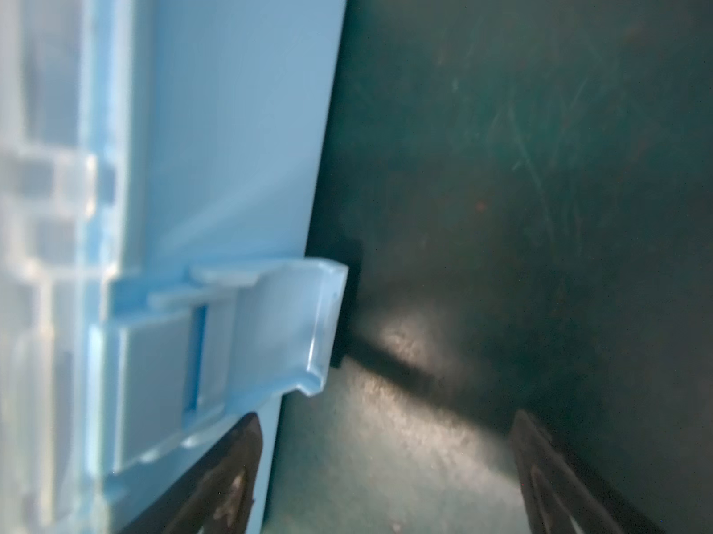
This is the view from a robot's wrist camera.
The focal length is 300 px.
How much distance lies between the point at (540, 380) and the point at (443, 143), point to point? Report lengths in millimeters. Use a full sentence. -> The Euclidean distance from the point at (540, 380) to the point at (443, 143) measures 78 mm.
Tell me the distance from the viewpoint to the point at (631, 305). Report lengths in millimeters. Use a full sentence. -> In camera coordinates, the point at (631, 305) has a depth of 79 mm.
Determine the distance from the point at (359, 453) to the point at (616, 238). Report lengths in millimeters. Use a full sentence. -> Measured point to point, the point at (359, 453) and the point at (616, 238) are 116 mm apart.
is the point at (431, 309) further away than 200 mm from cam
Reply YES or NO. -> NO
